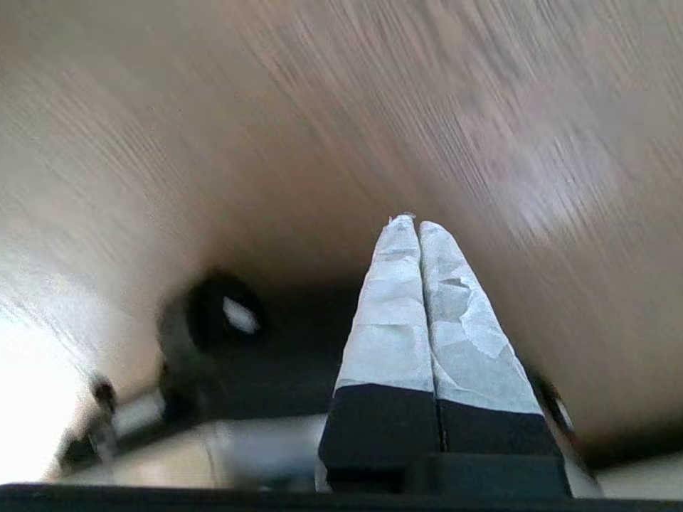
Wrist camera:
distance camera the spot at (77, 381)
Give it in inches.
From where the picture was taken, the spot at (77, 381) is about 28.4 inches away.
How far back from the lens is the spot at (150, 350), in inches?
The spot at (150, 350) has a depth from the camera of 26.3 inches.
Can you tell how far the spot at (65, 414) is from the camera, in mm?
The spot at (65, 414) has a depth from the camera of 777 millimetres.
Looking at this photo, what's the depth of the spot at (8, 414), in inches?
From the viewpoint of this photo, the spot at (8, 414) is 30.8 inches away.
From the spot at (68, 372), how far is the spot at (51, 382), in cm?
The actual distance between the spot at (68, 372) and the spot at (51, 382) is close to 4.3 centimetres.
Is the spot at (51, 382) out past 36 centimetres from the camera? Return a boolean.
True
